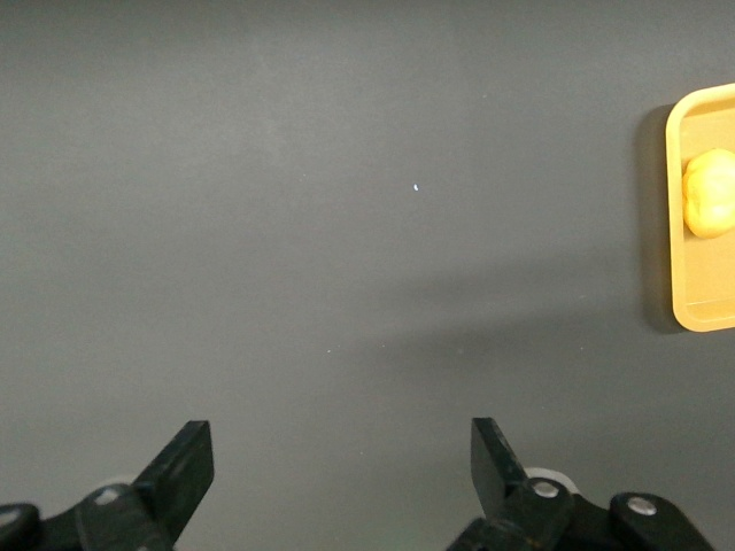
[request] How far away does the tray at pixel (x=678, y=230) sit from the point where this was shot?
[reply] Looks like 0.479m.
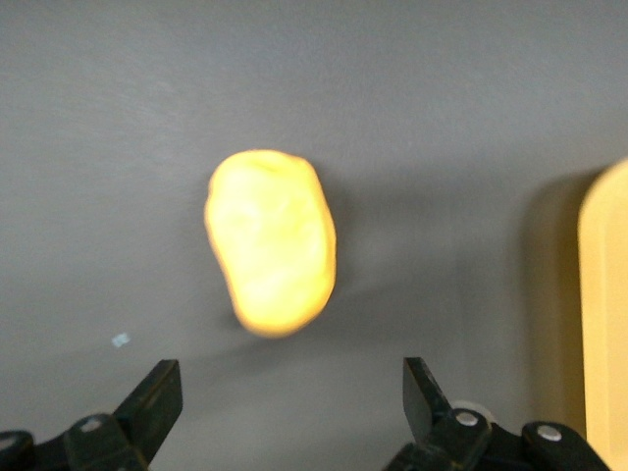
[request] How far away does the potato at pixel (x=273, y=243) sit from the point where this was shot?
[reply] Looks like 0.182m.
